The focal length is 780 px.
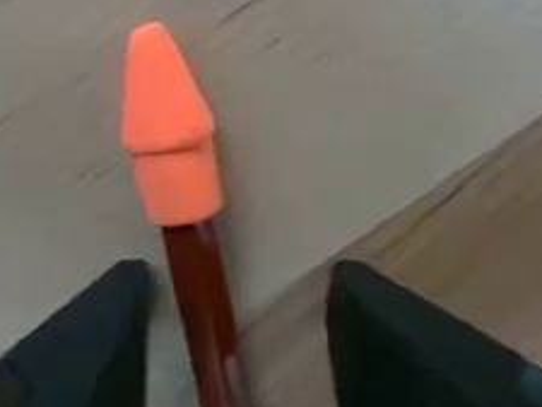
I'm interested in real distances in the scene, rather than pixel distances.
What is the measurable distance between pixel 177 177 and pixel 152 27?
19 mm

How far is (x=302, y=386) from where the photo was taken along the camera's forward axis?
0.368 ft

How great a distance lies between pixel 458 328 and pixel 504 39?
0.037 metres

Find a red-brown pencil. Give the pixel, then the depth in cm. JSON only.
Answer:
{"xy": [213, 355], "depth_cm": 10.1}

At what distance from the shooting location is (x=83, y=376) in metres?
0.070

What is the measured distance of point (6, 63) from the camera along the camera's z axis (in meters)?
0.095

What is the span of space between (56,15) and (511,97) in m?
0.058

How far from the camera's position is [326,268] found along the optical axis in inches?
4.21

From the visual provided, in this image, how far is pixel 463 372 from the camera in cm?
7.6

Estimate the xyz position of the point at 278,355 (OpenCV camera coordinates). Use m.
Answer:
(0.001, 0.021, 0.110)

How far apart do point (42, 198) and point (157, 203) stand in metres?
0.019

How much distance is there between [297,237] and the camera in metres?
0.105

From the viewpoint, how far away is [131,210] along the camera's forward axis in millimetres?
102

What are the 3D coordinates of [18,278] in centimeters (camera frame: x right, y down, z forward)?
(-3.5, 1.0, 10.4)

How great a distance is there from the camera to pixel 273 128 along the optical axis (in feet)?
0.328
